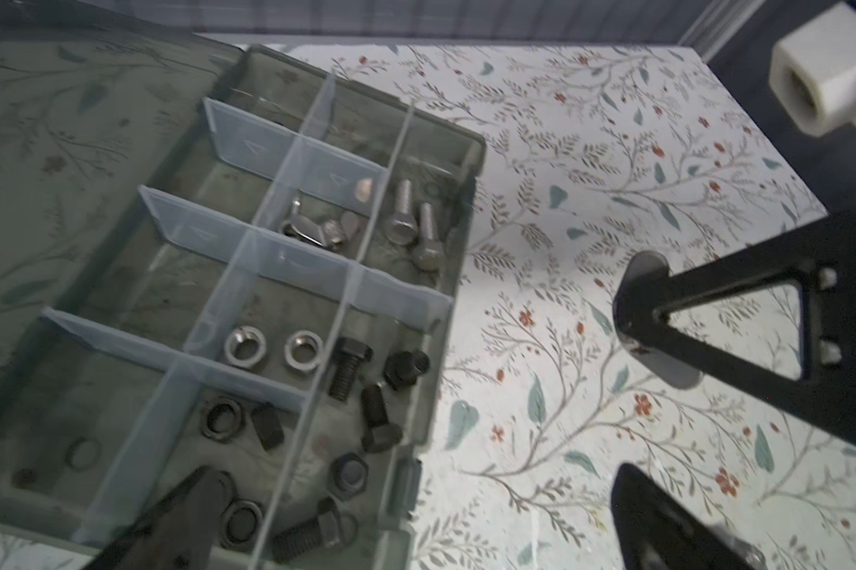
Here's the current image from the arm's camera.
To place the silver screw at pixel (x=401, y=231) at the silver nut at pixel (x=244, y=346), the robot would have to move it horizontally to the left in the image.
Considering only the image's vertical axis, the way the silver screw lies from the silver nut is up.
